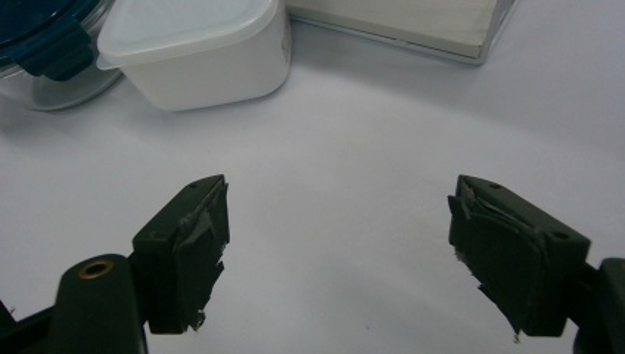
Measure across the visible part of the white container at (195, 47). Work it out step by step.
Actual size ~ 12.3 cm
Edges: (99, 55), (289, 55)
Size in pixels = 289 - 99 = 190 px
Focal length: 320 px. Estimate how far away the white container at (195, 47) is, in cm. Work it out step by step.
Distance from the camera = focal length * actual size / size in pixels = 320 * 12.3 / 190 = 20.7 cm
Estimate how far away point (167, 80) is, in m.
0.218
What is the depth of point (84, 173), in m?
0.243
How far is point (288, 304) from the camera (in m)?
0.168
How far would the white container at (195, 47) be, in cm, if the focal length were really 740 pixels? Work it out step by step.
Distance from the camera = focal length * actual size / size in pixels = 740 * 12.3 / 190 = 47.9 cm
